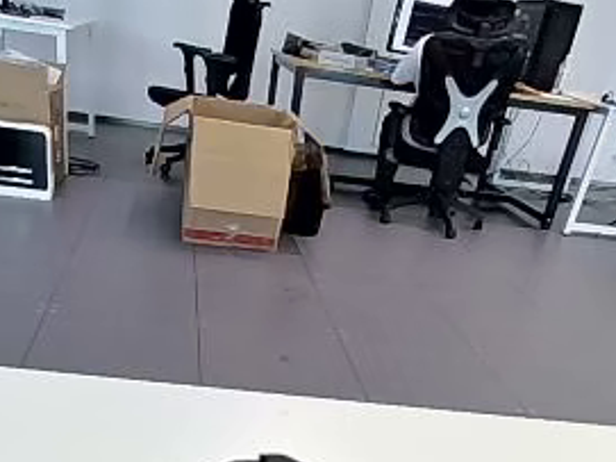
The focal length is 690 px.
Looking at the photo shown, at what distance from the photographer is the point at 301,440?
15.94 inches

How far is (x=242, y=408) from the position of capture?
1.419 ft

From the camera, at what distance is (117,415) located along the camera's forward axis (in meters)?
0.40

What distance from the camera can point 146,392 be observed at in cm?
43.2
